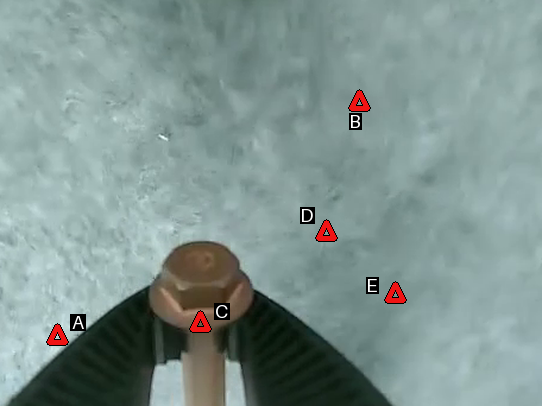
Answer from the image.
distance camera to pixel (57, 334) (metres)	0.231
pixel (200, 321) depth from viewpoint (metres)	0.111
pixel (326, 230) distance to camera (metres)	0.222
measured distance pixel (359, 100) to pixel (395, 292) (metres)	0.084
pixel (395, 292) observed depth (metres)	0.233
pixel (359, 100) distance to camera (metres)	0.204
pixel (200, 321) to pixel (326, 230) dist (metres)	0.118
